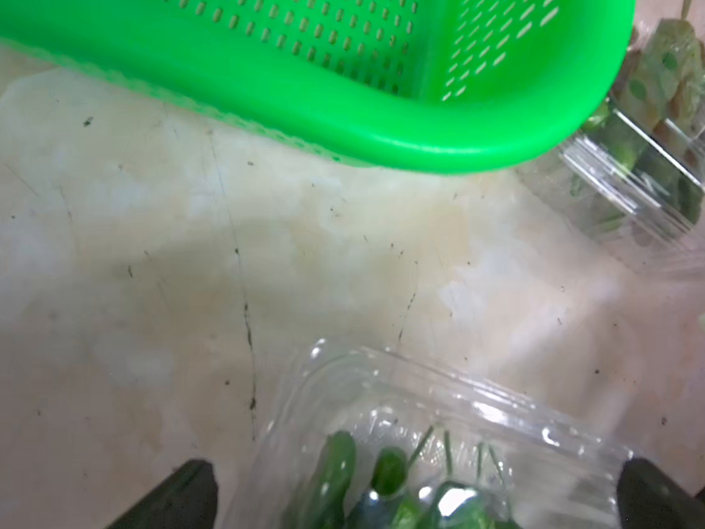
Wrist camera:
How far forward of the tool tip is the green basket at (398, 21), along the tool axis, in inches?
Roughly 6.6 inches.
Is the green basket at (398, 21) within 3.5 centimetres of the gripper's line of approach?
no
